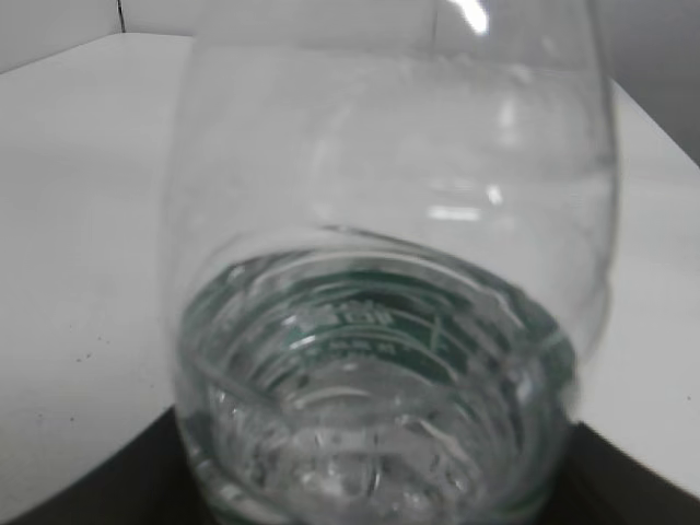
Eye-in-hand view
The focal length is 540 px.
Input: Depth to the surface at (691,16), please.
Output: 0.547 m
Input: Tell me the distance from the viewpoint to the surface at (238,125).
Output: 0.401 m
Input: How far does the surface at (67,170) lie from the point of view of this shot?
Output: 0.334 m
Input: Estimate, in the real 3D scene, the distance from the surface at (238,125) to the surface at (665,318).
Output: 0.300 m
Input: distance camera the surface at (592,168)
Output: 0.368 m
